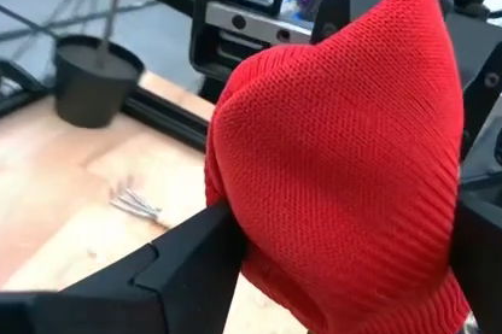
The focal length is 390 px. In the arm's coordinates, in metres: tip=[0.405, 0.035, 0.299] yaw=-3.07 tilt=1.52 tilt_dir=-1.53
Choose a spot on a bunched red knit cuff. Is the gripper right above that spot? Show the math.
Bunched red knit cuff: at (336, 158)
Where the gripper would land: (338, 204)
Gap right in the picture ≈ -0.014 m
Gap up in the picture ≈ -0.020 m, ignoring height (the point only appears above the landing spot because of the viewpoint)
Picture right, in the arm's axes = (cos(yaw), sin(yaw)) = (cos(-3.07), sin(-3.07)) = (-0.997, -0.072)
Picture up, in the arm's axes = (-sin(yaw), cos(yaw)) = (0.072, -0.997)
Move = gap right × picture right + gap up × picture up = -0.014 × (-0.997, -0.072) + (-0.020) × (0.072, -0.997) = (0.013, 0.021) m
Goal = tip + move = (0.405, 0.035) + (0.013, 0.021) = (0.418, 0.056) m
Length of the move = √(0.013² + 0.021²) = 0.025 m
Lined up (within 0.02 m)? 0.025 ≥ 0.02, so no
